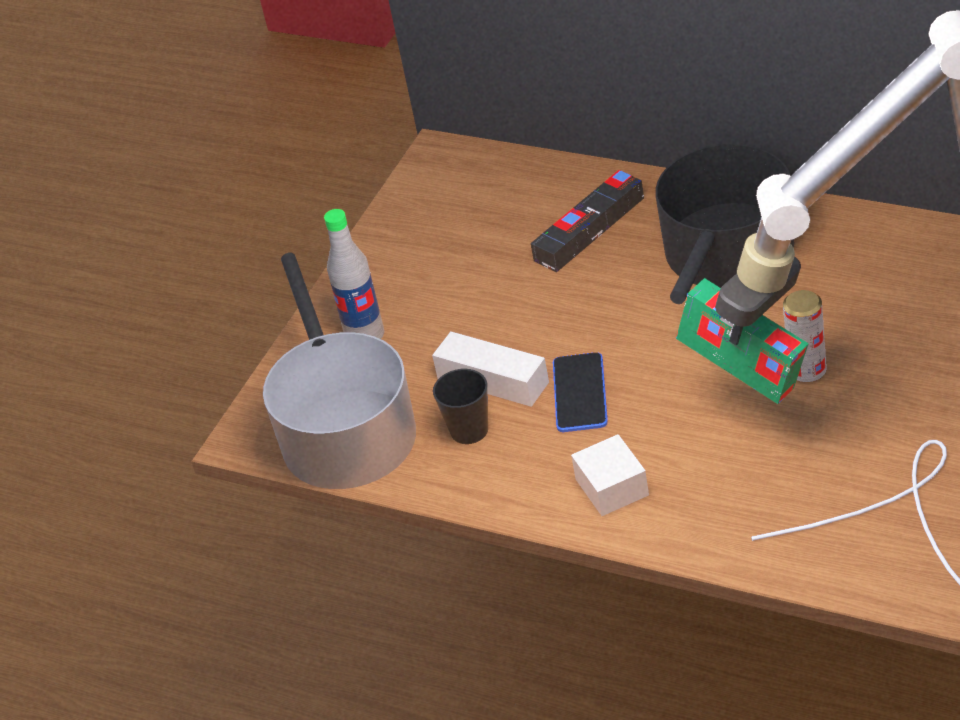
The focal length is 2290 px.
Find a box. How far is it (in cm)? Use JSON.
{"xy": [587, 221], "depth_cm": 347.4}
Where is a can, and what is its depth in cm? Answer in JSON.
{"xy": [808, 330], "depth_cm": 313.5}
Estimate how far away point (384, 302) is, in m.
3.468
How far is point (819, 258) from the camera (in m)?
3.391
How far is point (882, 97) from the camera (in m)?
2.776
